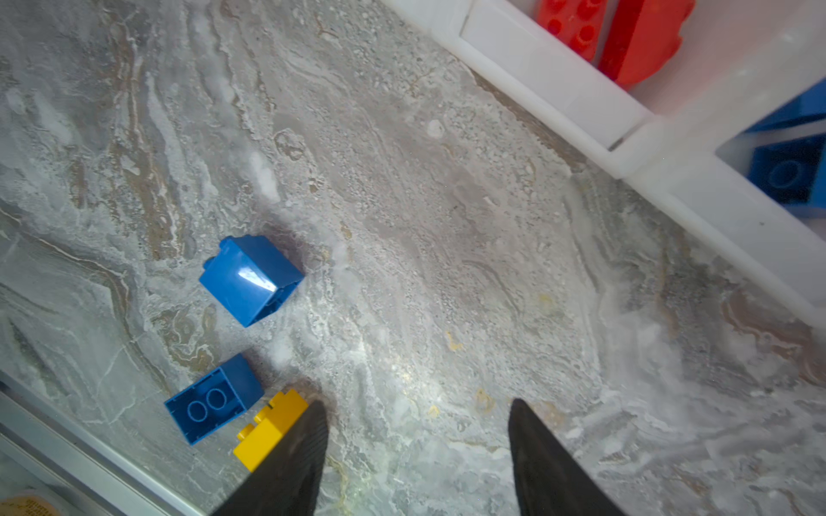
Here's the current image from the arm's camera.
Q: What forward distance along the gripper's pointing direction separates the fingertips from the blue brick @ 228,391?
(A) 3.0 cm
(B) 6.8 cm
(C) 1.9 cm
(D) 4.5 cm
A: B
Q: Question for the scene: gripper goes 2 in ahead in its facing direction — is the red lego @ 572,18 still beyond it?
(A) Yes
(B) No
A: A
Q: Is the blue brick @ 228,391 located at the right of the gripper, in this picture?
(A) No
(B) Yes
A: A
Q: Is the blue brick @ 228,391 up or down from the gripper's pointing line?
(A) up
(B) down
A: B
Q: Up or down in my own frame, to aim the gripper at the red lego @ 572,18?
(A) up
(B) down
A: A
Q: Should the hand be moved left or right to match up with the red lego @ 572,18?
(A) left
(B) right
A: B
